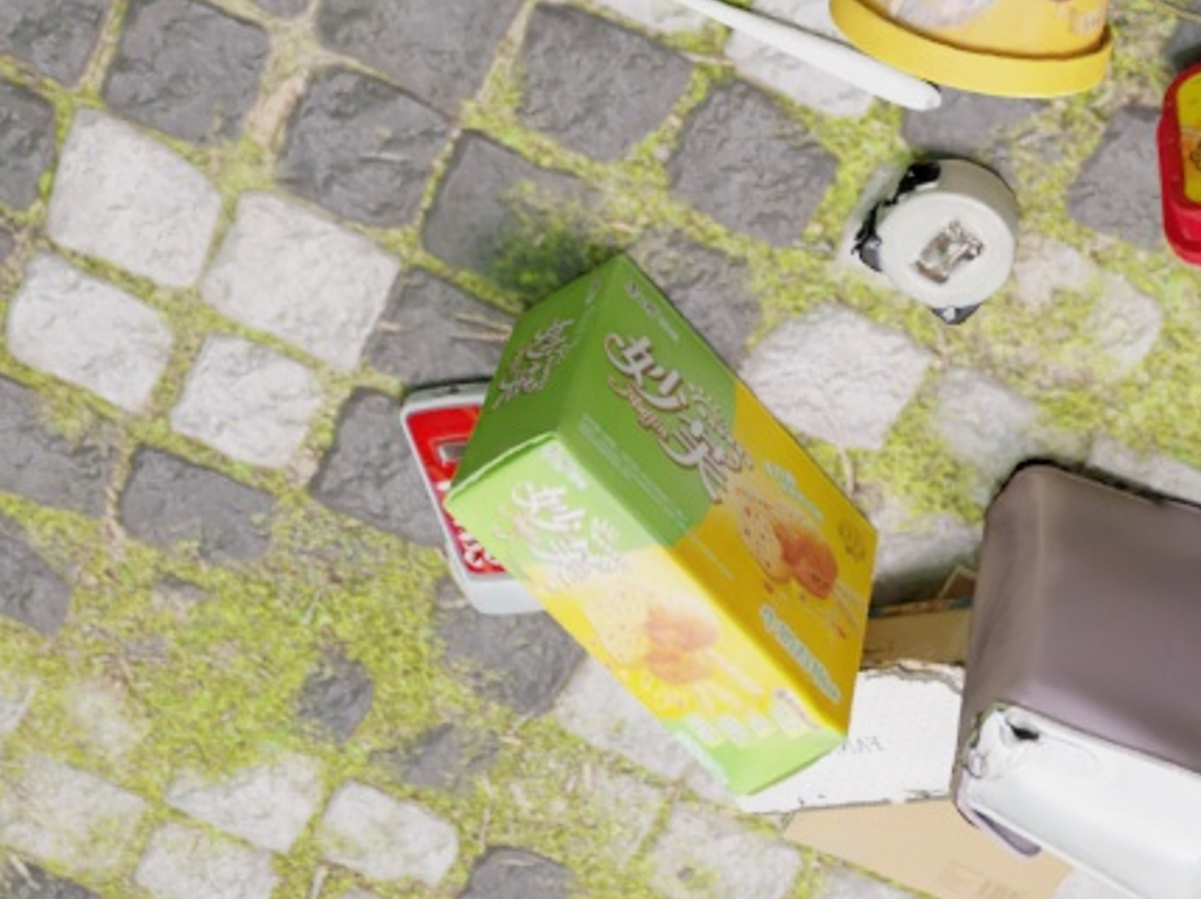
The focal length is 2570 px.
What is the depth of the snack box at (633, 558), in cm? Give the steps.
Endpoints: (506, 343), (851, 719)
Physical size: about 23.7 cm
Size in the image = sqrt((851 - 506)^2 + (719 - 343)^2) = 510 px
Depth = focal length * physical size / size in the image = 2570 * 23.7 / 510 = 119.4 cm
